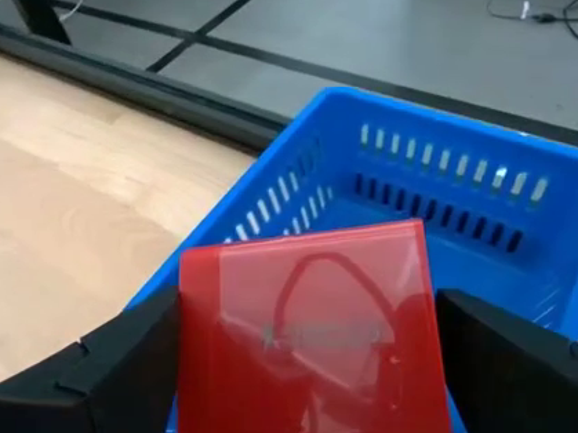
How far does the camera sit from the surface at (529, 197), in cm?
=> 16.4 cm
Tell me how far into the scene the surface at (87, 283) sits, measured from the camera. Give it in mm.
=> 211 mm
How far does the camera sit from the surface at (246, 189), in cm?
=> 16.2 cm
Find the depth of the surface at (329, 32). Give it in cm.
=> 196.4 cm
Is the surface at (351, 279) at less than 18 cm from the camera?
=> yes
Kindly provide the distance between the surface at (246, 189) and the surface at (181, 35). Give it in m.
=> 2.149 m
